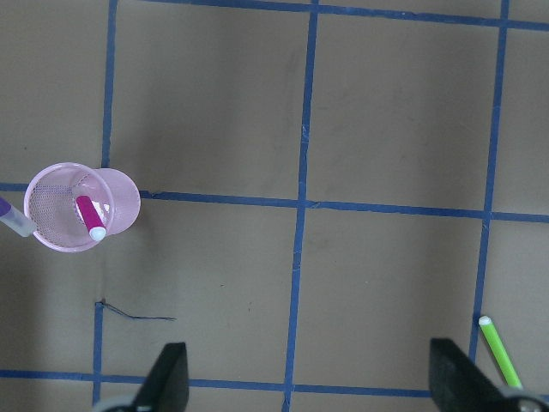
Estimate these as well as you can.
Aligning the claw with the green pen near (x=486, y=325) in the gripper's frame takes 25.6 centimeters right and 13.3 centimeters down.
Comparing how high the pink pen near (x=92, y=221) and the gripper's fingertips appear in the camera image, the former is higher.
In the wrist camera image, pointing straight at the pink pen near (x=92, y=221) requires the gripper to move up.
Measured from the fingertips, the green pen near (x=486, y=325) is 44.2 centimeters away.
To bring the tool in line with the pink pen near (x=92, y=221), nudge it left.
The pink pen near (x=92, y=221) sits 39.9 centimeters from the camera.
